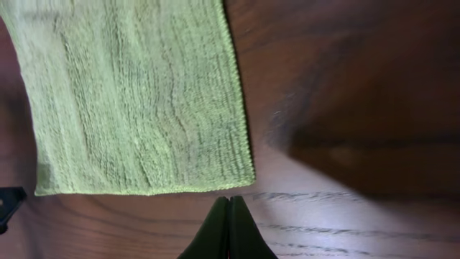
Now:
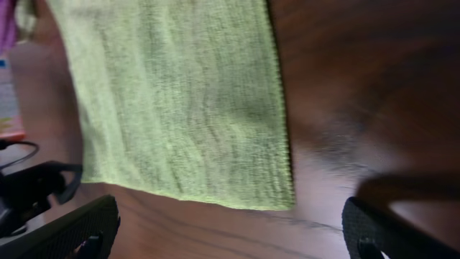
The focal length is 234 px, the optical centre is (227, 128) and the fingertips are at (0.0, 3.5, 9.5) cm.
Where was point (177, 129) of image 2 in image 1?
[145, 123]
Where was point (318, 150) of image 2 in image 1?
[271, 129]
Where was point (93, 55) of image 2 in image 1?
[50, 59]
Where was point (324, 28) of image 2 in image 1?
[271, 25]
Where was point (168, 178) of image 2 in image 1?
[135, 175]
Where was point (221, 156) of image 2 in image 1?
[188, 144]
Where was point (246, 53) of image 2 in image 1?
[208, 48]
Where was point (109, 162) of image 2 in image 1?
[68, 169]
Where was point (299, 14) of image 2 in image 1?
[250, 14]
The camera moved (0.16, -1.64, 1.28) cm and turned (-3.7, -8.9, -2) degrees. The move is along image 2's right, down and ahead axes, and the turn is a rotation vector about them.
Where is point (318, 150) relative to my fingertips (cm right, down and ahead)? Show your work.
Match in image 1: (271, 129)
Lens distortion: small
Without the rotation = (271, 129) rotated by (3.7, 8.9, 2) degrees = (310, 116)
Shift in y = 116 − 150 = -34 px
Pixels from centre = 116 − 128 = -12 px
Depth = (focal length × move down − pixels from centre × move ahead) / shift = (234 × (-1.64) − (-12) × 1.28) / (-34) = (-383.76 − (-15.36)) / (-34) = -368.4 / (-34) = 10.8 cm
Right of the camera = (x − centre x) × depth / focal length = (318 − 227) × 10.8 / 234 = 4.2 cm
Down from the camera = (y − centre y) × depth / focal length = (150 − 128) × 10.8 / 234 = 1.0 cm
From the fingertips = (right, down, depth) − fingertips = (4.2, 1.0, 10.8) − (0.0, 3.5, 9.5) = (4.2, -2.5, 1.3) cm
Would the fingertips close on that exact spot? no
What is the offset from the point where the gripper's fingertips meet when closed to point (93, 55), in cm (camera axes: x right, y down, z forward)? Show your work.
Match in image 1: (50, 59)
Lens distortion: small, but the shift is too small to rely on once the turn is undone
Depth ≈ 25.1 cm
Right of the camera ≈ -14.6 cm
Down from the camera ≈ -7.9 cm
From the fingertips = (right, down, depth) − fingertips = (-14.6, -7.9, 25.1) − (0.0, 3.5, 9.5) = (-14.6, -11.4, 15.6) cm
Would the fingertips close on that exact spot? no
